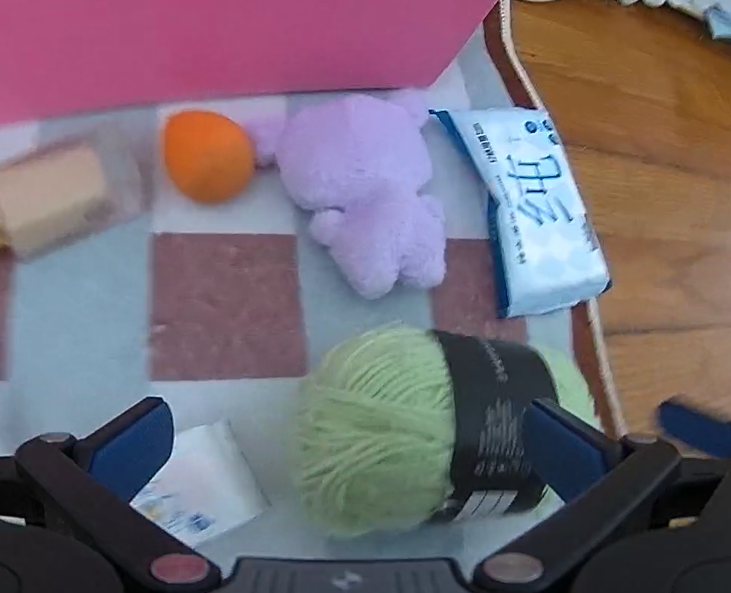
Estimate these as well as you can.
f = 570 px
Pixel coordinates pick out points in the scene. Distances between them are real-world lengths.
Prompt: Quick check: how far is the spot at (223, 339) from the spot at (4, 142)? Answer in a sentence.
Response: The spot at (223, 339) and the spot at (4, 142) are 156mm apart.

Prompt: Give the depth of the spot at (601, 544) relative to the camera. Answer in a sentence.
Response: Measured from the camera, the spot at (601, 544) is 66mm away.

Prompt: Is the spot at (4, 142) farther from the camera than the spot at (499, 16), or is it the other way around? Answer in a sentence.
Response: Checking the spot at (4, 142) against the spot at (499, 16), the farther from the camera turns out to be the spot at (499, 16).

Prompt: For this image, determine the depth of the spot at (537, 419). Answer in a sentence.
Response: The distance between the lens and the spot at (537, 419) is 129mm.

